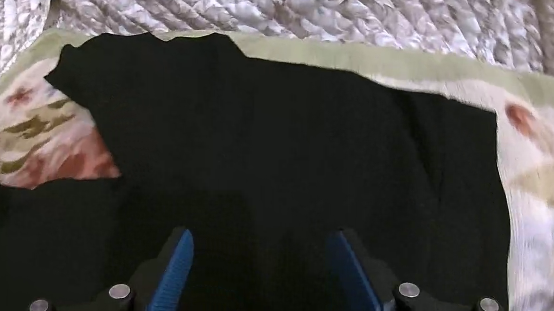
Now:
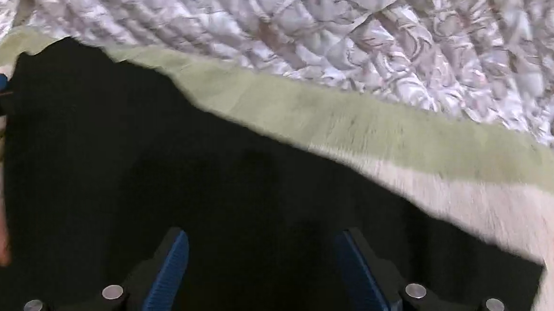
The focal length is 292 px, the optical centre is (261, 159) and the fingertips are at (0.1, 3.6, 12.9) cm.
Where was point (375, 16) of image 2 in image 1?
out of view
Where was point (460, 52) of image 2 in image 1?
[414, 12]
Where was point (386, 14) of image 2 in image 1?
out of view
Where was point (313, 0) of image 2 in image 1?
out of view
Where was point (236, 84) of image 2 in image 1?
[265, 45]
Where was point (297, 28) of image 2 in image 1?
[302, 7]
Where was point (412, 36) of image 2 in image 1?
[379, 4]
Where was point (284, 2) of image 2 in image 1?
out of view
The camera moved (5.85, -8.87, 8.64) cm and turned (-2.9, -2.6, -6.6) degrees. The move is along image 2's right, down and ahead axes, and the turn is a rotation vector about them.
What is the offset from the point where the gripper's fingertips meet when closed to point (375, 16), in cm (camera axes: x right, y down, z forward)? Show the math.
Same point in image 1: out of view, so can't triangulate
Depth by eye ≈ 20.4 cm
Right of the camera ≈ 9.2 cm
Down from the camera ≈ -11.6 cm
Offset = (right, down, depth) - fingertips = (9.2, -11.6, 20.4) - (0.1, 3.6, 12.9) = (9.1, -15.2, 7.5) cm
Is that point where the fingertips would close? no
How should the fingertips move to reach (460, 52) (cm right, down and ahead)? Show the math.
Same point in image 1: (414, 12)
Lens distortion: too large to triangulate
Depth by eye ≈ 20.4 cm
Right of the camera ≈ 17.9 cm
Down from the camera ≈ -9.6 cm
Offset = (right, down, depth) - fingertips = (17.9, -9.6, 20.4) - (0.1, 3.6, 12.9) = (17.8, -13.2, 7.5) cm
Is that point where the fingertips would close? no
